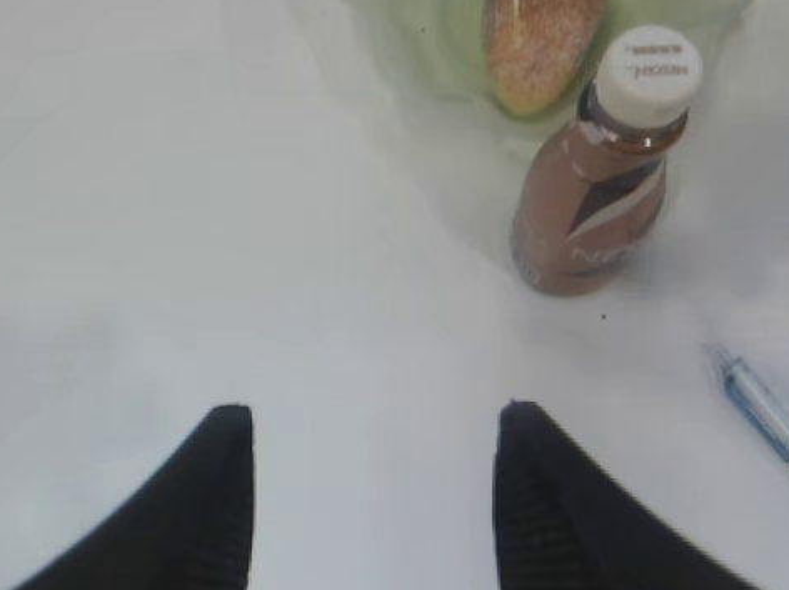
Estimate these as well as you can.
Is the coffee bottle more than 7.3 centimeters in width? (yes/no) No.
How far off is the coffee bottle from whoever took this picture? 31.7 centimeters.
please estimate depth for the pen 37.9 centimeters.
